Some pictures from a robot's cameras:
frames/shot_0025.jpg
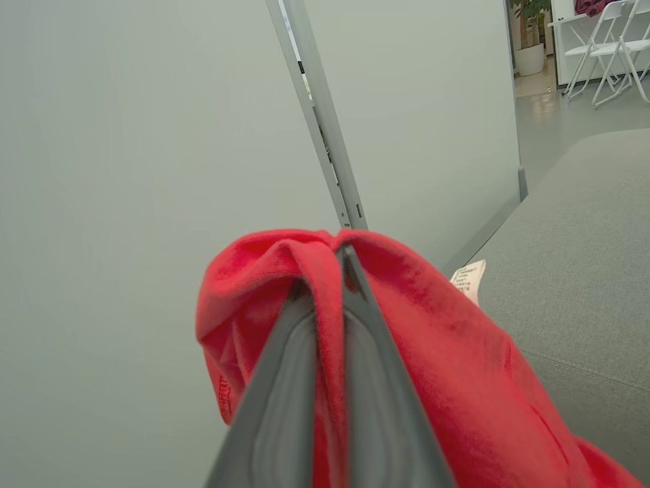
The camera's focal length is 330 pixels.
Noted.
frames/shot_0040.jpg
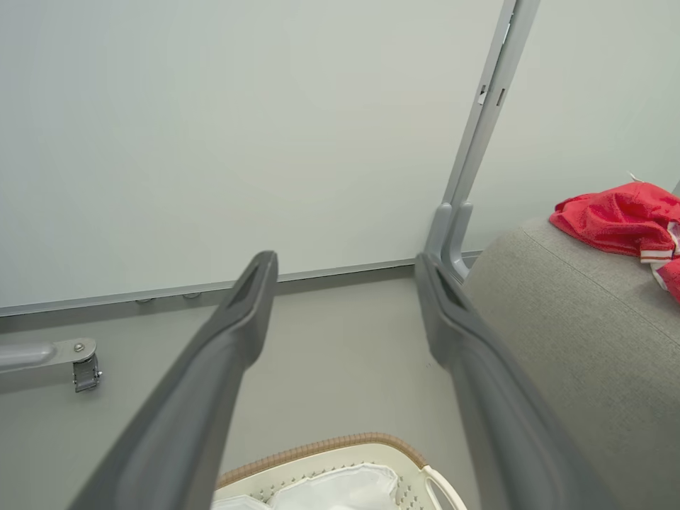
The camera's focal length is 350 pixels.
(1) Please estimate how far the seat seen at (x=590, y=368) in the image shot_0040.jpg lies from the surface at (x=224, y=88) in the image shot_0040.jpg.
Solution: 0.640 metres.
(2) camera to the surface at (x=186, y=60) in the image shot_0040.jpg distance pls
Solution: 0.475 metres.
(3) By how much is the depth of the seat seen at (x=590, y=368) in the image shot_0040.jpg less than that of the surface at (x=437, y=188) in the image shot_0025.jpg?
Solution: 0.586 metres.
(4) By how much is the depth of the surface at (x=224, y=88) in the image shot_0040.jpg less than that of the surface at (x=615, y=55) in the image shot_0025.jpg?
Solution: 2.244 metres.
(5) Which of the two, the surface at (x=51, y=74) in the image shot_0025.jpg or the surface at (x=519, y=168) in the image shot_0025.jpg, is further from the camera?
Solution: The surface at (x=519, y=168) in the image shot_0025.jpg.
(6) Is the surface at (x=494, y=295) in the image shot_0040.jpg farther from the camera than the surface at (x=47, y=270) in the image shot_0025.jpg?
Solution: Yes.
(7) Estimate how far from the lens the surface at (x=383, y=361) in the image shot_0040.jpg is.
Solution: 0.709 metres.
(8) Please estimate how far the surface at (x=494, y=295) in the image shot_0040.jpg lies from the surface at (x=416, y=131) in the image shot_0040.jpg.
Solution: 0.348 metres.
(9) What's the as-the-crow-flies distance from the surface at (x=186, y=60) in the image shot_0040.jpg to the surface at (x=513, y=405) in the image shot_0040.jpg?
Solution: 0.570 metres.
